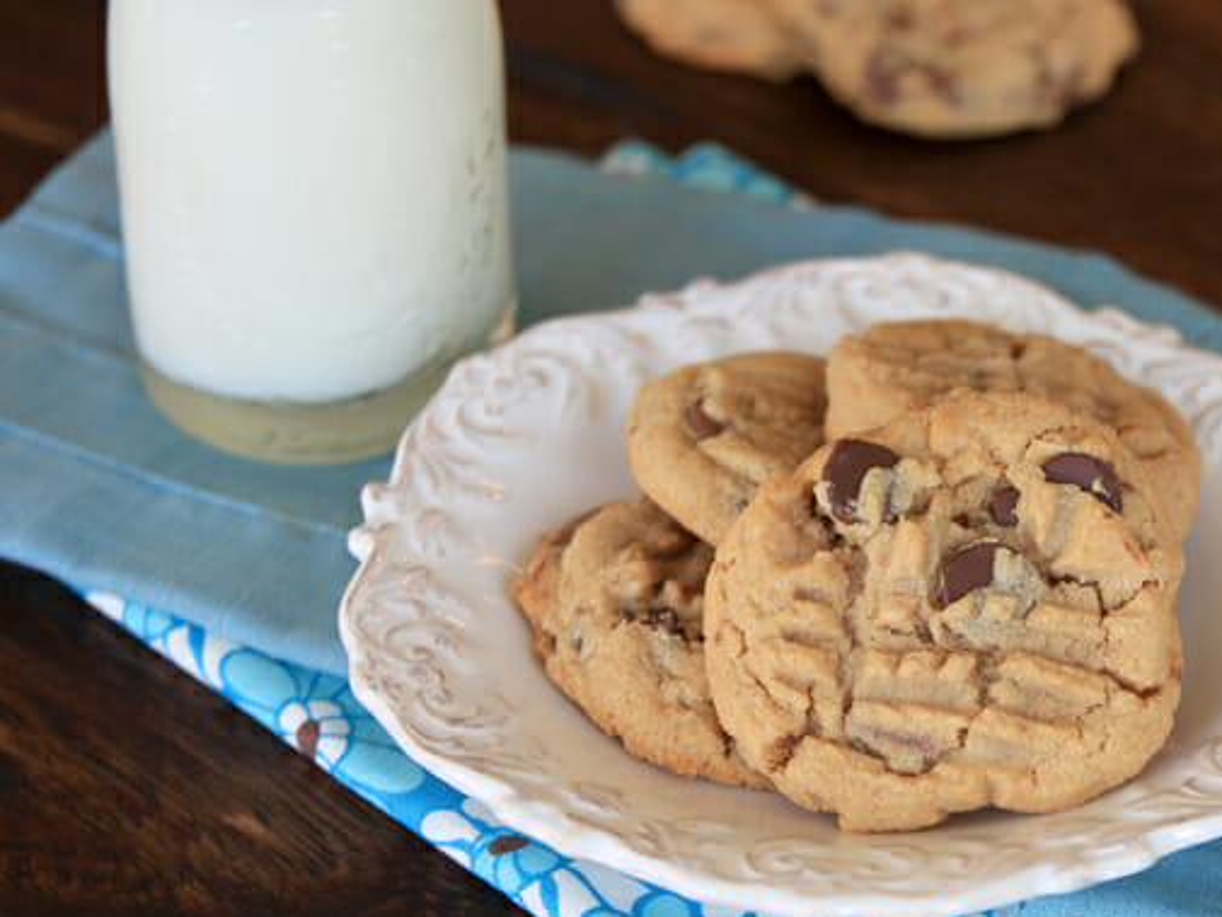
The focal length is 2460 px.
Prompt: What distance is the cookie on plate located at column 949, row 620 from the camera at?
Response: 14.8 in

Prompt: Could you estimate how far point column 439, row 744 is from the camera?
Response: 15.1 in

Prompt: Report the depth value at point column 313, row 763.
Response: 16.8 in

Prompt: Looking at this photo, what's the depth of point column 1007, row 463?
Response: 15.3 in

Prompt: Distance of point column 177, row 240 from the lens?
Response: 17.9 in

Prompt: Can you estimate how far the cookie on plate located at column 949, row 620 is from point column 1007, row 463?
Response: 1.1 in

